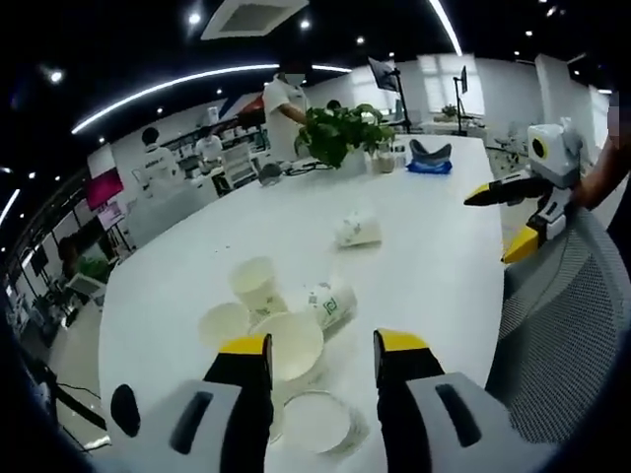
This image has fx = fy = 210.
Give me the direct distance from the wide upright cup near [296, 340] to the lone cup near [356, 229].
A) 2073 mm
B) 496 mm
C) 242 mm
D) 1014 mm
C
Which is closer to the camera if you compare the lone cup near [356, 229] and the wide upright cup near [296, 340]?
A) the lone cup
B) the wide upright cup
B
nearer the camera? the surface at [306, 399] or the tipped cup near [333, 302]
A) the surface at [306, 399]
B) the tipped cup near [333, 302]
A
